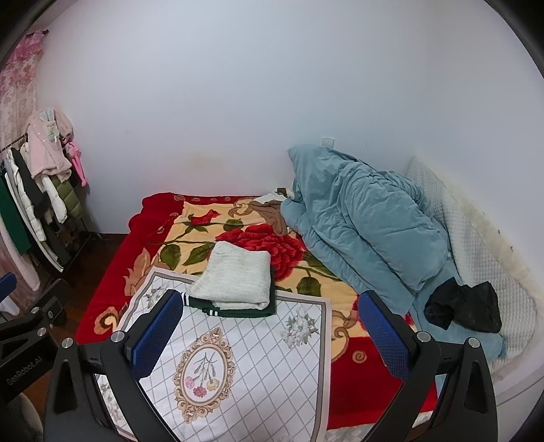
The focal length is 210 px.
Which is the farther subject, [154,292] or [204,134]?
[204,134]

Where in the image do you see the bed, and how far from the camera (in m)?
[367,387], 0.609 m

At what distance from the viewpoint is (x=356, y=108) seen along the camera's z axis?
44.74 inches

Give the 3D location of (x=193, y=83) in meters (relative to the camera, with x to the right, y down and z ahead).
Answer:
(-0.491, -0.933, 1.020)

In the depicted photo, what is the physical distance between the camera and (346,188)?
1.065 metres

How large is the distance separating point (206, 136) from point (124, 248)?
35.69 inches

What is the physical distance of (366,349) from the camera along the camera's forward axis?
75.6 cm

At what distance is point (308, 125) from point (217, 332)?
1.287 m

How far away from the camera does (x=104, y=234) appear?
65.14 inches

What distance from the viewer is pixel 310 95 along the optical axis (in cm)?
109.9

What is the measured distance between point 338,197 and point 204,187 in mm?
975

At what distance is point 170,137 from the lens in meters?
1.235

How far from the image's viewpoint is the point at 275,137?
50.50 inches

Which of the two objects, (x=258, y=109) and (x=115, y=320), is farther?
(x=258, y=109)

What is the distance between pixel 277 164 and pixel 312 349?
1.157m

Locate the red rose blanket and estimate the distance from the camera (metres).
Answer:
(258, 241), 1.243 metres

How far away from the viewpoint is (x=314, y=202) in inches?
44.77

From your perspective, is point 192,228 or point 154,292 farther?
point 192,228

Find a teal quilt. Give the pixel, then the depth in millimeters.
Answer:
(360, 221), 909 millimeters

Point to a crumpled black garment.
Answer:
(465, 306)

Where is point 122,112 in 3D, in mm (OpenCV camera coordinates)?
(-1084, -858, 1054)
